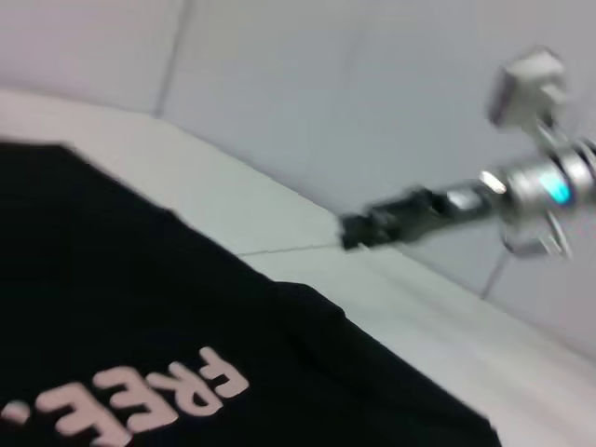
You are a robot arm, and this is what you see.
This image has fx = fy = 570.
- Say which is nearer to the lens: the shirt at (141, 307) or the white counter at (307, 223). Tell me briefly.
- Going with the shirt.
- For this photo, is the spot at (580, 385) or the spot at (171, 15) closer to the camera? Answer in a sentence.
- The spot at (580, 385) is in front.
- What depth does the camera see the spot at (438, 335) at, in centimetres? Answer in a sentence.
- The camera is 63.2 centimeters from the spot at (438, 335).
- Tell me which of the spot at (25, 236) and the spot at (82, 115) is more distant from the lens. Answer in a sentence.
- It's the spot at (82, 115).
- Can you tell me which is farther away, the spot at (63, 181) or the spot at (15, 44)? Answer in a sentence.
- I'd go with the spot at (15, 44).
